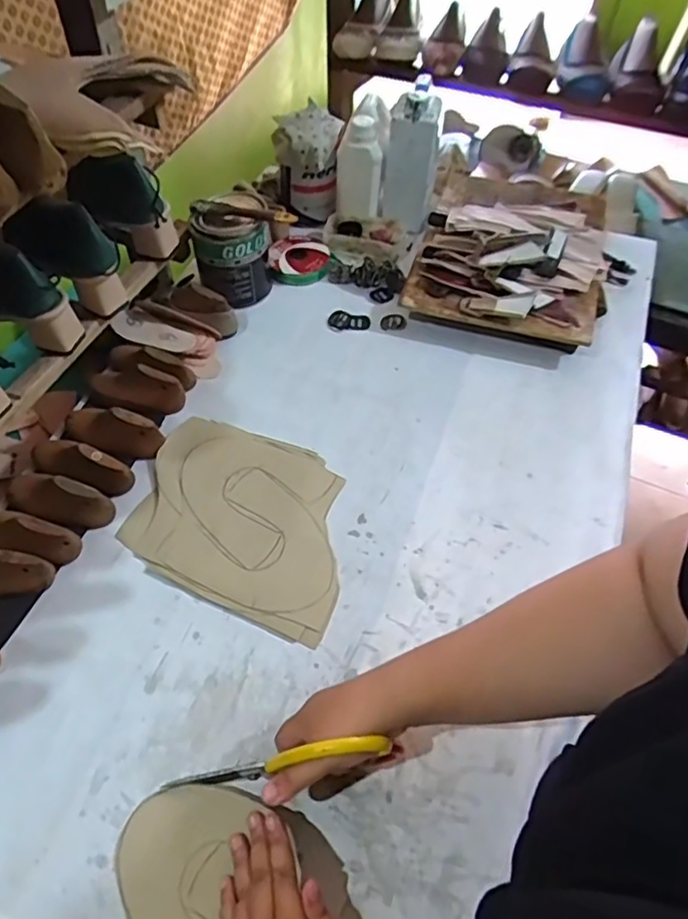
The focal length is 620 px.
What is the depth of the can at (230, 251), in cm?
91.1
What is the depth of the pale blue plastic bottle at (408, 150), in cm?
97.8
